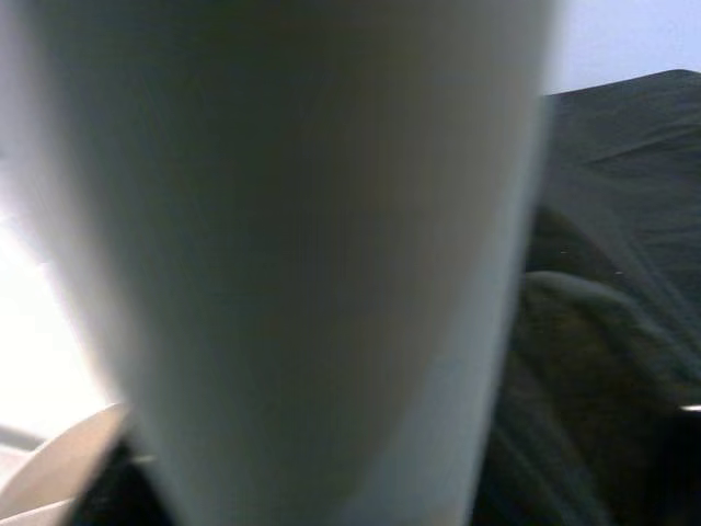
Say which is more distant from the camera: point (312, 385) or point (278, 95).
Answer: Comparing point (278, 95) and point (312, 385), the more distant object is point (312, 385).
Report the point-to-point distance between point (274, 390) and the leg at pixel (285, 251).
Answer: Measured point to point, point (274, 390) and the leg at pixel (285, 251) are 3.4 cm apart.
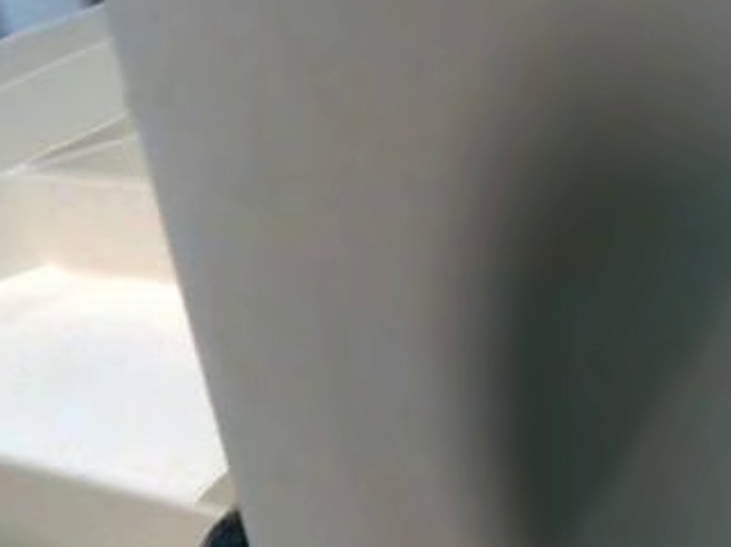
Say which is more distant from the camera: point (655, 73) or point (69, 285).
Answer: Comparing point (69, 285) and point (655, 73), the more distant object is point (69, 285).
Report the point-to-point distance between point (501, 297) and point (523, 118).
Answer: Measured point to point, point (501, 297) and point (523, 118) are 1.0 cm apart.
